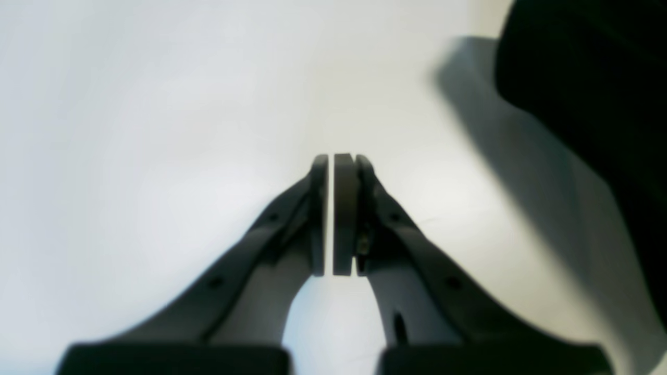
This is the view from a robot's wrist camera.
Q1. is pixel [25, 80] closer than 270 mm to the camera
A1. yes

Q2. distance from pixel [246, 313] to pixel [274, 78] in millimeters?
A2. ~135 mm

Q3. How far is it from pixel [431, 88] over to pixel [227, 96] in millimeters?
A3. ~115 mm

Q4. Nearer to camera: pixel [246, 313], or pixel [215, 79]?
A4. pixel [246, 313]

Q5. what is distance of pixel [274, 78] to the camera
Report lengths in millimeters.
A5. ~160 mm

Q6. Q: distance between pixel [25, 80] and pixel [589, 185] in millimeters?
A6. ~315 mm

